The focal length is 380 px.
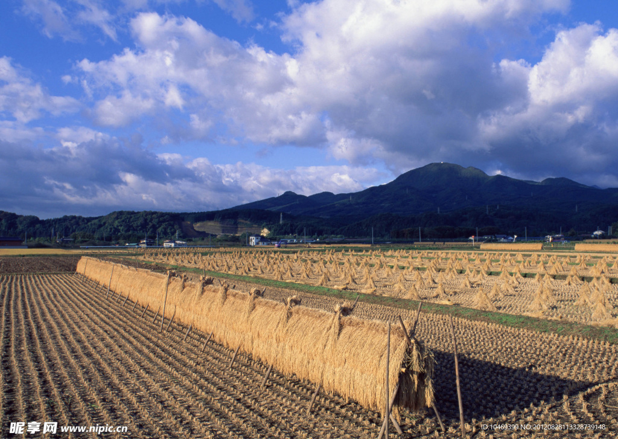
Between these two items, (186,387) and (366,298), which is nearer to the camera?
(186,387)

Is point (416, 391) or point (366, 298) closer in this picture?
point (416, 391)

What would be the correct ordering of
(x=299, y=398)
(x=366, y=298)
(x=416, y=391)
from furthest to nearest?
(x=366, y=298), (x=299, y=398), (x=416, y=391)

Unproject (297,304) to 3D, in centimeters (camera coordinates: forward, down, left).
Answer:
(792, 176, 24)

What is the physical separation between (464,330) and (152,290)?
425 inches

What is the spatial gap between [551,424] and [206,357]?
681 centimetres

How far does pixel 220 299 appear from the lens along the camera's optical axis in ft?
33.1

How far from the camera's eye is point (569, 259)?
32.5 metres

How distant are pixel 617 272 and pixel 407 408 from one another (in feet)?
84.9

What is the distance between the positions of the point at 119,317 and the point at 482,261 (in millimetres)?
30244

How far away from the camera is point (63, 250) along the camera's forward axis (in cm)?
6694

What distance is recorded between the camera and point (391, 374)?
560cm

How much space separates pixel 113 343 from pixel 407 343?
27.0 ft

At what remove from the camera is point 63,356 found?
9.07 m

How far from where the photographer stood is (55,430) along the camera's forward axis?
546cm

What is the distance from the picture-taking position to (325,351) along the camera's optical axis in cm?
668

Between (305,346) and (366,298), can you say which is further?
(366,298)

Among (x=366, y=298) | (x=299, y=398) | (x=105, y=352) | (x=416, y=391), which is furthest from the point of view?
(x=366, y=298)

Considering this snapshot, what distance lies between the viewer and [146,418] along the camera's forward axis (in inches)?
232

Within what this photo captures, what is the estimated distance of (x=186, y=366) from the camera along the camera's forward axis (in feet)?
27.4

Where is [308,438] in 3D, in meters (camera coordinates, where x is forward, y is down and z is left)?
(5.24, 2.98, 0.01)

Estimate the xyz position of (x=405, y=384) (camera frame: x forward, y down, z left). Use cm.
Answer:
(565, 244, -143)

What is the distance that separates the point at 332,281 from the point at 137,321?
12.0m
